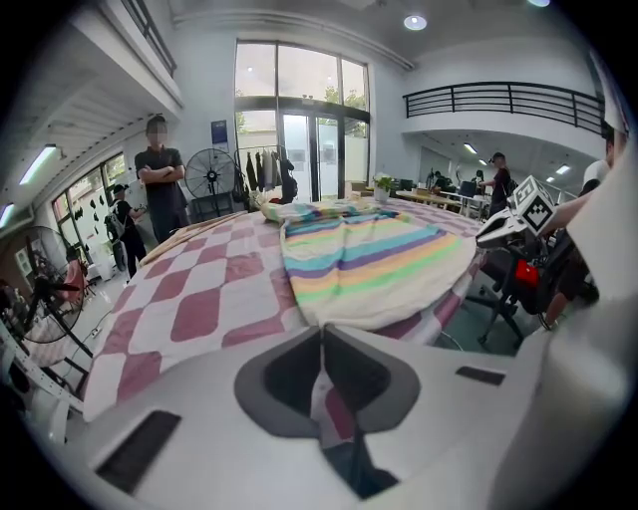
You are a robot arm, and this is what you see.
Input: Of the spot at pixel (193,353) and the floor fan located at (211,174), which is a longer way from the camera? Answer in JSON.
Output: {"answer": "floor fan located at (211,174)"}
Input: depth of the spot at pixel (216,177)
(in centimetres) Answer in JSON.
Output: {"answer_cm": 184.6}
Input: Please determine whether the spot at pixel (195,343) is closer to the camera than the spot at pixel (223,279). Answer in JSON.
Output: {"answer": true}
Input: What's the as-the-crow-flies distance from the spot at pixel (195,343) to the floor fan located at (211,174), in centimetres? Answer in JSON.
Output: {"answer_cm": 252.9}
Input: Work out how far the spot at pixel (193,353) is from the spot at pixel (216,177). (in centimetres) Answer in JSON.
Output: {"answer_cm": 255.7}
